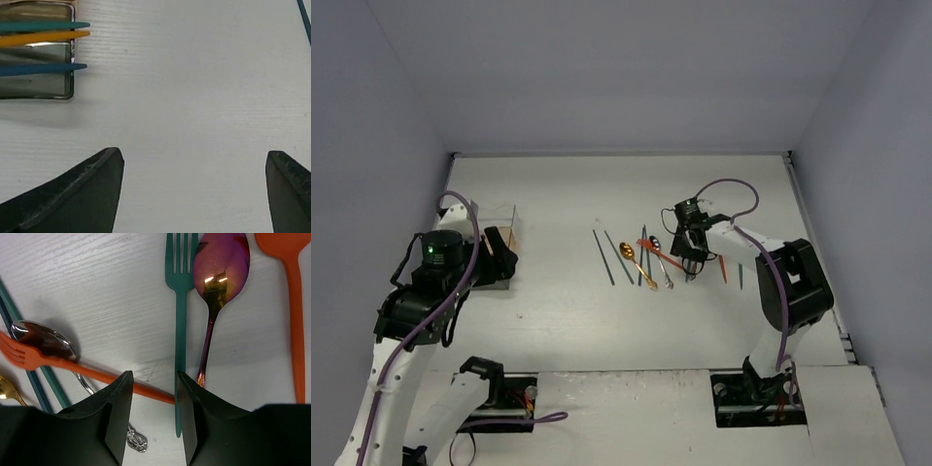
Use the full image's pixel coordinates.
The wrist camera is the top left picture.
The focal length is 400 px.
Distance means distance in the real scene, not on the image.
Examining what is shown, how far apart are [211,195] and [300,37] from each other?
0.202 metres

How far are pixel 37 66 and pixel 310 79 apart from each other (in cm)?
28.5

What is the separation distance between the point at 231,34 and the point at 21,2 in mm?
206

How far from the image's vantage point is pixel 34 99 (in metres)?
0.385

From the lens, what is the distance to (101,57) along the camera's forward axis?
396mm

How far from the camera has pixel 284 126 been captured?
41.8 cm

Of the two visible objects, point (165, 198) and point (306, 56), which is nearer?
point (165, 198)

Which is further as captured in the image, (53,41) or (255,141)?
(255,141)

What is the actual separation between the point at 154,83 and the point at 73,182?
297 millimetres

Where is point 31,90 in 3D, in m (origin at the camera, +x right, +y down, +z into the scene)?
(-0.113, -0.024, 0.384)

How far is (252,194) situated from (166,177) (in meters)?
0.093

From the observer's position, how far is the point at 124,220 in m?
0.388

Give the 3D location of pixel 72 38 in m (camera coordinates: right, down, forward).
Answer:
(-0.066, -0.062, 0.327)

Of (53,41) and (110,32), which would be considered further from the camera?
(110,32)

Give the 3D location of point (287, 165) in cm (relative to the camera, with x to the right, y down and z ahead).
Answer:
(4.0, 1.5, 11.8)

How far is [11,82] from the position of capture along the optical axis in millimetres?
381

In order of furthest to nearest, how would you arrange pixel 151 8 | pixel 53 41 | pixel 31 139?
pixel 151 8, pixel 31 139, pixel 53 41

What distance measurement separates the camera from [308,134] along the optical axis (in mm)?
421

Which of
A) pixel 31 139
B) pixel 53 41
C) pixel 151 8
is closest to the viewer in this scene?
pixel 53 41

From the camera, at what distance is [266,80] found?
0.419 metres

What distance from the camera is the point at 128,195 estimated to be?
390 millimetres

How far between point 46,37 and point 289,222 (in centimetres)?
27.1

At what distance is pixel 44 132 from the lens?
1.261ft
